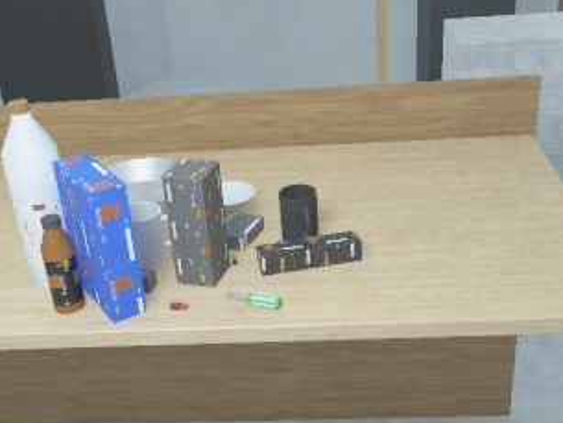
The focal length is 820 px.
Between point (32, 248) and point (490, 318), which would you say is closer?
point (490, 318)

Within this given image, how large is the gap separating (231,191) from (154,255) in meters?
0.285

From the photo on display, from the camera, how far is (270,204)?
63.14 inches

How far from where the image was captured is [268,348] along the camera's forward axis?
213.4 centimetres

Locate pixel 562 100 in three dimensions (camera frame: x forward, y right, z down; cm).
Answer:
(248.6, 83.7, -32.9)

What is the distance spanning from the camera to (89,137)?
1.888m

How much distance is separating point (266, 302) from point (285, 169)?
1.802 ft

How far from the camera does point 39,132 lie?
4.207ft

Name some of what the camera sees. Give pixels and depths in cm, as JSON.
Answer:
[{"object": "bottle", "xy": [32, 181], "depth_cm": 128.2}, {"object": "box", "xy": [309, 253], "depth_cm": 135.6}]

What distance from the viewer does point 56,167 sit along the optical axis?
4.156ft

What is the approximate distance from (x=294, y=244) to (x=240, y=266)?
0.101 metres

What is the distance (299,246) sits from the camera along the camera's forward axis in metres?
1.364

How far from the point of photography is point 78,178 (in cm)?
121.1

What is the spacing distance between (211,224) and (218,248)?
5.6cm

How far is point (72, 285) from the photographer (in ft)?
4.184

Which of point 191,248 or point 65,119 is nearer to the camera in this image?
point 191,248

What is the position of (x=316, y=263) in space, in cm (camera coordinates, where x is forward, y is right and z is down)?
(136.7, 5.8, 8.7)

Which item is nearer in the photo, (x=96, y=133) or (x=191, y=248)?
(x=191, y=248)
